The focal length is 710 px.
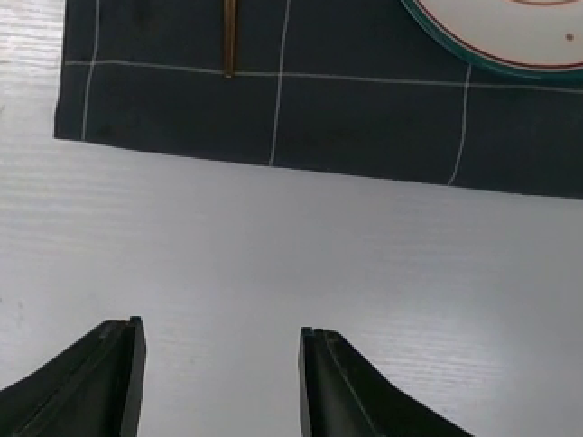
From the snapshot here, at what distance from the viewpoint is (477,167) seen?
0.392 m

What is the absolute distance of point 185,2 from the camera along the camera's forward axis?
35.1 centimetres

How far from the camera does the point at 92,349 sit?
12.4cm

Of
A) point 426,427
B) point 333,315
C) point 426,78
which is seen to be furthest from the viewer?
point 333,315

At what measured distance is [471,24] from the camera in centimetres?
37.0

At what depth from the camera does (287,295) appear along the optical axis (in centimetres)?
39.8

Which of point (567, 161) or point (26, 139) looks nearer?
point (26, 139)

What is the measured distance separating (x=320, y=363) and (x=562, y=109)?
309mm

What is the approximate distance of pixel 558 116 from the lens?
391 mm

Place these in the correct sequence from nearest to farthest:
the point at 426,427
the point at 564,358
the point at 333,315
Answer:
the point at 426,427, the point at 333,315, the point at 564,358

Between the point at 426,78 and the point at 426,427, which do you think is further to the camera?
the point at 426,78

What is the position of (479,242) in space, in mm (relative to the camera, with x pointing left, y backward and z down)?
(-105, -407, 14)

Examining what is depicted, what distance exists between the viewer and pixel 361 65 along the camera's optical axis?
370mm

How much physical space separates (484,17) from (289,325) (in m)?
0.192

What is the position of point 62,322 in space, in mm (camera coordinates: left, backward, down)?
(127, -382, 57)

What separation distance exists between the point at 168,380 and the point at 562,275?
0.235 meters

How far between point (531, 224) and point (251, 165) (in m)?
0.162

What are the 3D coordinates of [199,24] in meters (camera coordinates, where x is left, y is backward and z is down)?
(0.046, -0.354, -0.095)

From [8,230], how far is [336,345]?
28.6 centimetres

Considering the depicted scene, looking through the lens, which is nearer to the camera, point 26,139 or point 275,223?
point 26,139

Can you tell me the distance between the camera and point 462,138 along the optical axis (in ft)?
1.267

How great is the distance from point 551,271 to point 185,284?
8.29 inches

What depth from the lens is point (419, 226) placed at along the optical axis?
0.399 meters
